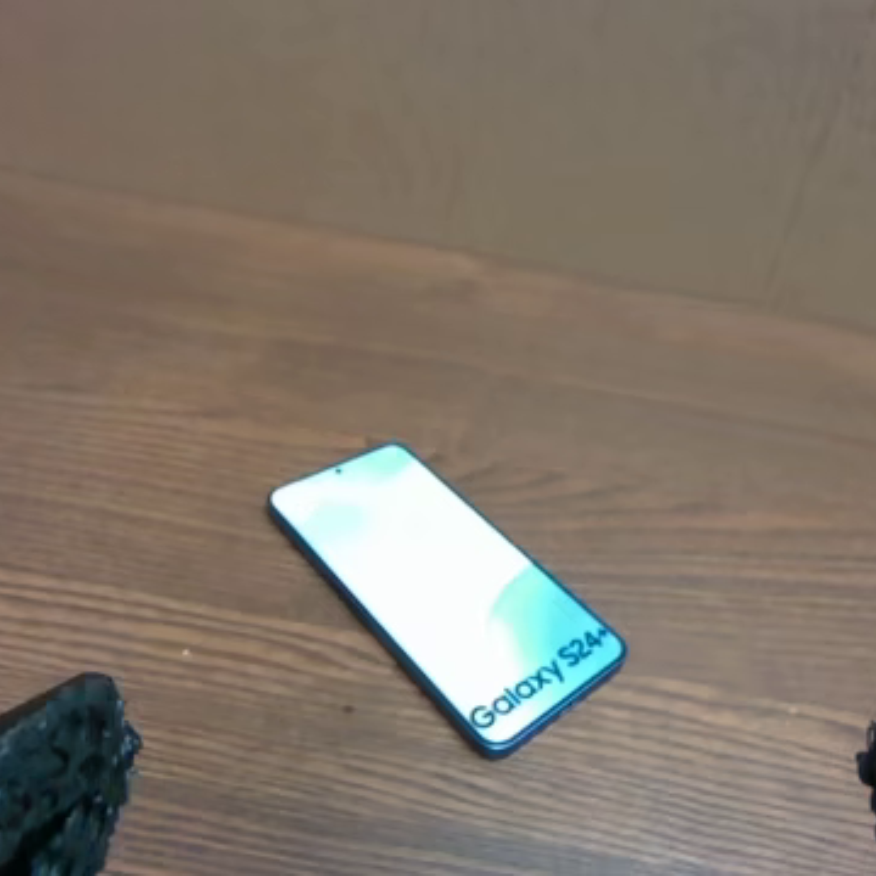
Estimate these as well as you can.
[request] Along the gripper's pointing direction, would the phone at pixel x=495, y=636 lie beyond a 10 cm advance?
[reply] yep
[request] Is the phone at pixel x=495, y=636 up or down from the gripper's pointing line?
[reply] down
